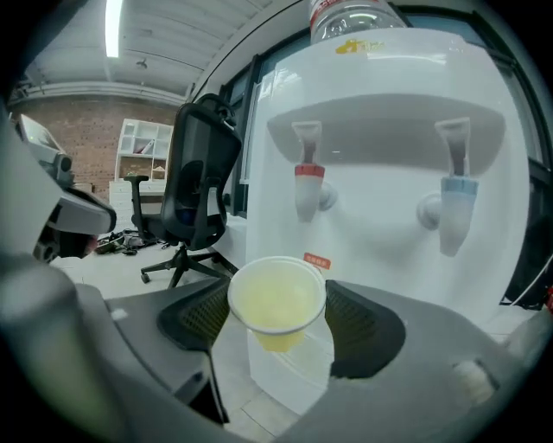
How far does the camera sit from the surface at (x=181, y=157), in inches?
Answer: 17.6
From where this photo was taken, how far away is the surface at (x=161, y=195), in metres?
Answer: 1.811
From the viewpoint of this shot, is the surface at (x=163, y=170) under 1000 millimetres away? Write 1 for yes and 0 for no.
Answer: 0
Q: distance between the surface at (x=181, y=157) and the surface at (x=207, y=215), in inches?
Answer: 11.9
